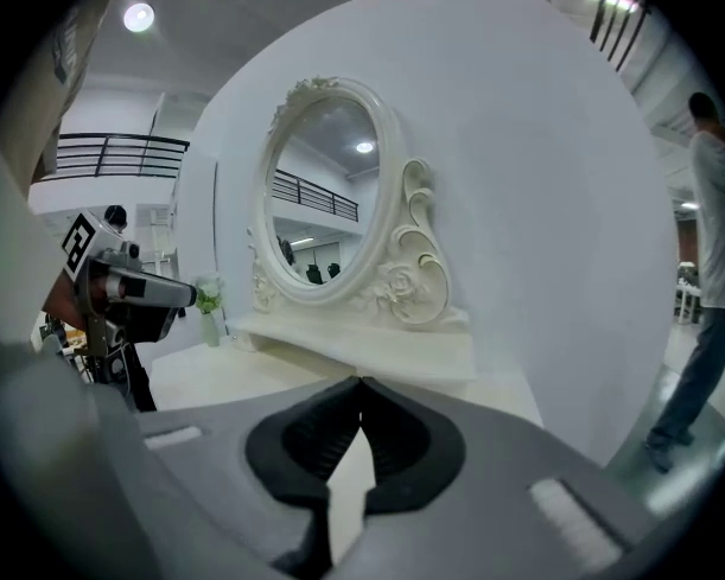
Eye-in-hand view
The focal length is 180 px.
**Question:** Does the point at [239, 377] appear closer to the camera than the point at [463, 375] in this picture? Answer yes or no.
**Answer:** no

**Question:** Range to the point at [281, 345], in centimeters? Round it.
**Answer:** 54

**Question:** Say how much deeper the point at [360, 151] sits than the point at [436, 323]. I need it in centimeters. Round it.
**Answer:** 6

